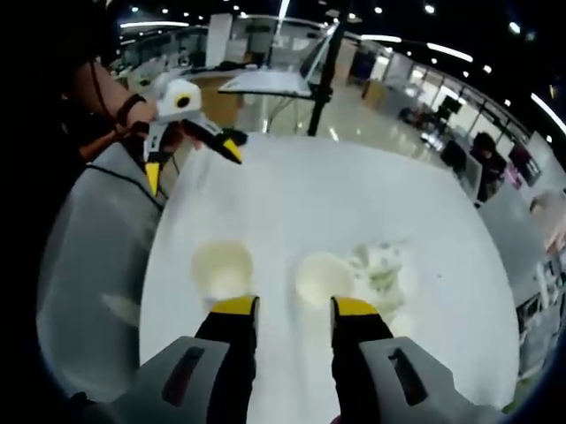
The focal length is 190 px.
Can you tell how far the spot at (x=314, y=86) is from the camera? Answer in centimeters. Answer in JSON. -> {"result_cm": 55.7}
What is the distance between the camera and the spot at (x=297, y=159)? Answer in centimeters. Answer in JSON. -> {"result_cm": 48.5}
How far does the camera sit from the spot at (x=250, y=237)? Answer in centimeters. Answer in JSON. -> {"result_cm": 31.5}
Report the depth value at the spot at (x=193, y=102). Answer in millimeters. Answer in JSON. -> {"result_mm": 223}
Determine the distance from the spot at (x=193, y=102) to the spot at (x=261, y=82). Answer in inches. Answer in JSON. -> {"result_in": 14.6}
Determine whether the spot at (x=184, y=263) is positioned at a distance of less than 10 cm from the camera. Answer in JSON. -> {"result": false}
